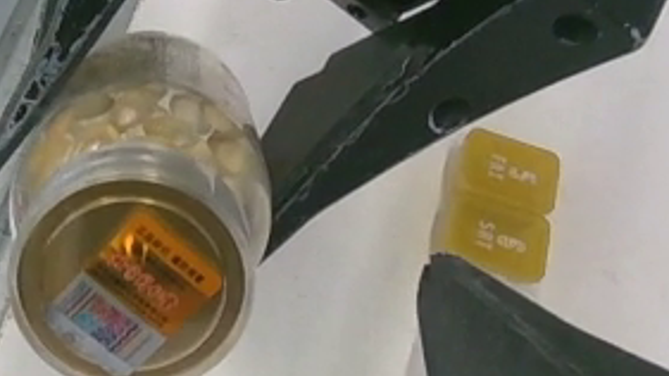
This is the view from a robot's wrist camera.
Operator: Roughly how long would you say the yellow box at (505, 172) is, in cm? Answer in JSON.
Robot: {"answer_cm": 4.1}
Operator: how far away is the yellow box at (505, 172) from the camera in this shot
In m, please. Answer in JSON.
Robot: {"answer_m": 0.370}
